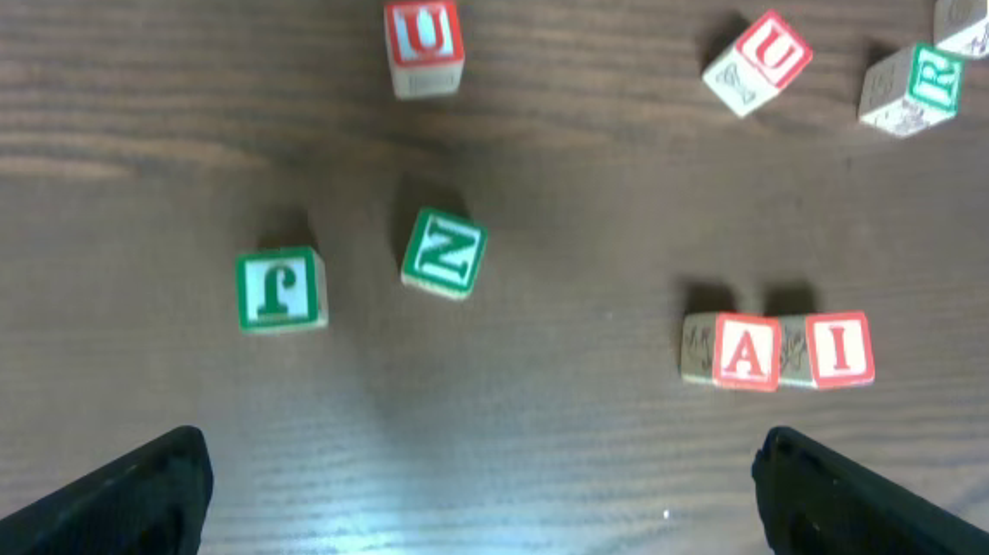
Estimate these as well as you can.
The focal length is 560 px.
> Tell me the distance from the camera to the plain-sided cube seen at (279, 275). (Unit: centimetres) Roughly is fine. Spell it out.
twenty-two centimetres
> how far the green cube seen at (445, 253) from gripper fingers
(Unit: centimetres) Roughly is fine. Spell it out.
fourteen centimetres
